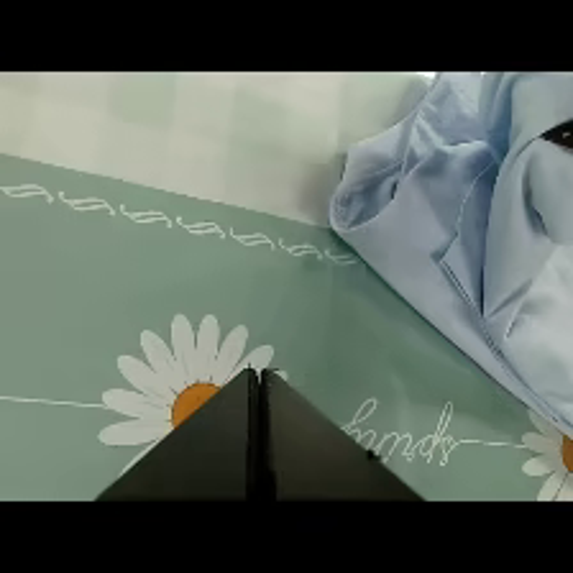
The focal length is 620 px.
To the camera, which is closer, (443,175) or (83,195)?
(83,195)

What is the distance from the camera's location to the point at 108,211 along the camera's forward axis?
13.80 inches

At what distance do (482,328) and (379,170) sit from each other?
0.455 feet

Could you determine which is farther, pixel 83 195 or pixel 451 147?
pixel 451 147

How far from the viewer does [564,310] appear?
0.483 m

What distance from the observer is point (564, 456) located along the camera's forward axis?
18.33 inches

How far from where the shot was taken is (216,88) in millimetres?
390

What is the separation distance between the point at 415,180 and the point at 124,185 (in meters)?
0.203

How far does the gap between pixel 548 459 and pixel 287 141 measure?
0.993 feet

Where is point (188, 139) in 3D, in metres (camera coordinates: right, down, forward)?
(-0.048, -0.096, 0.377)

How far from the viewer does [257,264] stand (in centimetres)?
38.5

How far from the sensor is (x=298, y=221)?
40.2 cm

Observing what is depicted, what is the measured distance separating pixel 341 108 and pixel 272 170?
0.244 feet

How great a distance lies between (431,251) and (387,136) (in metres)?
0.088

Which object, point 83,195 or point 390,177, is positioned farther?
point 390,177

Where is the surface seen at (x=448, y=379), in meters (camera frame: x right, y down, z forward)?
(0.128, 0.059, 0.434)

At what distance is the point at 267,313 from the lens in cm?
38.3

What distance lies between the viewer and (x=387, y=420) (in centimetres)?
40.8

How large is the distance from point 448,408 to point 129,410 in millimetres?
223

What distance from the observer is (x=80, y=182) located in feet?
1.135

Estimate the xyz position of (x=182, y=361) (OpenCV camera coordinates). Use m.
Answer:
(-0.049, 0.038, 0.356)
